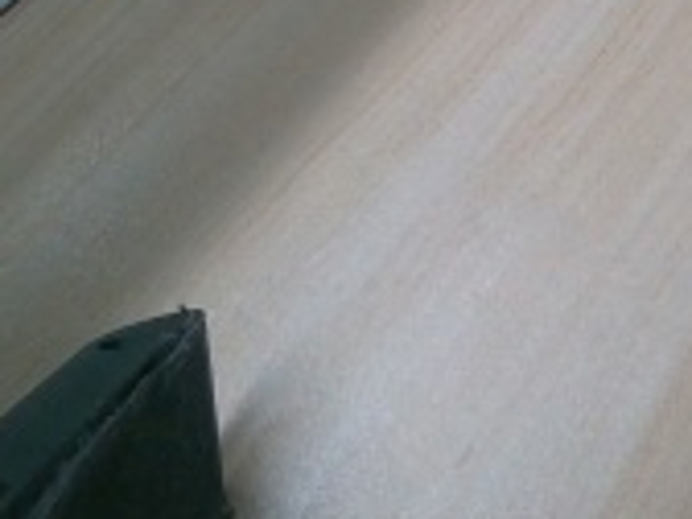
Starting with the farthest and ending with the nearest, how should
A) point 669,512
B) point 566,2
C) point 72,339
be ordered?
1. point 566,2
2. point 72,339
3. point 669,512

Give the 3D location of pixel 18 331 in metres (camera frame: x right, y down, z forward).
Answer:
(-0.041, 0.009, 0.120)

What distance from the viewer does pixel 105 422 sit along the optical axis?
7.0 cm

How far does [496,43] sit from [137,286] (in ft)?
0.209

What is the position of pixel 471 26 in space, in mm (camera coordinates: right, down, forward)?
(20, -36, 139)

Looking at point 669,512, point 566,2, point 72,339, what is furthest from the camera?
point 566,2

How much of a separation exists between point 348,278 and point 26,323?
0.041 m

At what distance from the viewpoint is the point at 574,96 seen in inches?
5.11

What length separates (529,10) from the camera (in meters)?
0.140

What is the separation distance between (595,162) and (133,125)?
0.218ft

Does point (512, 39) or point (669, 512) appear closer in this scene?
point (669, 512)

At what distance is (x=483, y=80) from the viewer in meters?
0.133

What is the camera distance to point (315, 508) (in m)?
0.103

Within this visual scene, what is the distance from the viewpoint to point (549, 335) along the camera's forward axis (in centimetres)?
11.0

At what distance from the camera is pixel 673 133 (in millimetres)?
124

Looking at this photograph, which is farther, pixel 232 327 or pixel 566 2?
pixel 566 2

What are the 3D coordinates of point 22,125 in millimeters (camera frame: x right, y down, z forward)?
(-46, -19, 138)

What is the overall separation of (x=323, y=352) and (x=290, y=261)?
0.014 meters

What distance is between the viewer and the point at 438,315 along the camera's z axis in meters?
0.114

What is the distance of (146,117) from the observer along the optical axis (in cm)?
13.6

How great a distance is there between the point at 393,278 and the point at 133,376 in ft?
0.154

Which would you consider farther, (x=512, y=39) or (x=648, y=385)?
(x=512, y=39)
